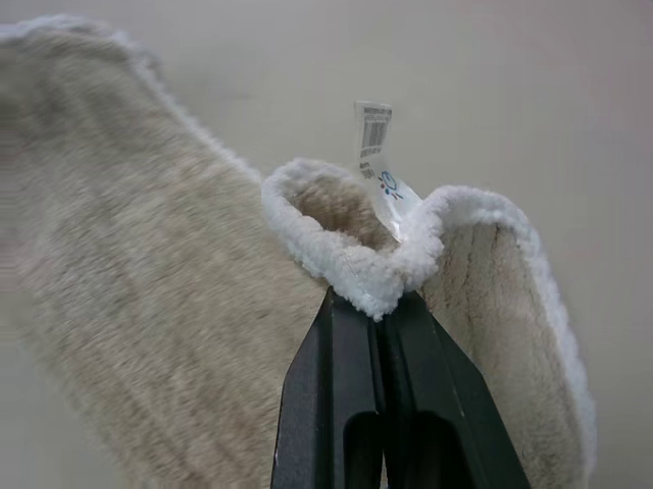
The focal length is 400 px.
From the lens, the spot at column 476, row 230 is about 0.112 metres away.
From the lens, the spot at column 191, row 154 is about 0.205 metres away.
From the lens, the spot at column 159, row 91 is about 0.228 metres away.
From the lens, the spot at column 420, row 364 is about 0.065 metres away.
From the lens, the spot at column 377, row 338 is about 0.071 metres away.
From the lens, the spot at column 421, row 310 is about 0.072 metres away.
